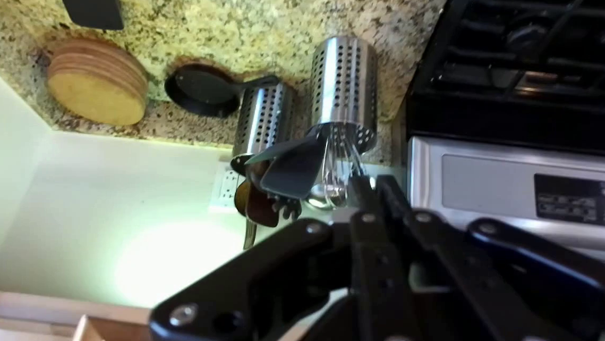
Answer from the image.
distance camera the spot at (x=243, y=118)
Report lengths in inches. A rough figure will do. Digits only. 31
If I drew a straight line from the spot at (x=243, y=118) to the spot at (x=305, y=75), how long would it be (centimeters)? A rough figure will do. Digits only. 15
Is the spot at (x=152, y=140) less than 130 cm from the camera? yes
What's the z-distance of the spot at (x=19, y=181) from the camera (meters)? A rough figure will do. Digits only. 0.79
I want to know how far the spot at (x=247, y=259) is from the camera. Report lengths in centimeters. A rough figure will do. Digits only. 10
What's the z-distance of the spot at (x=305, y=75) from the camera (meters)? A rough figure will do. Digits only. 0.78
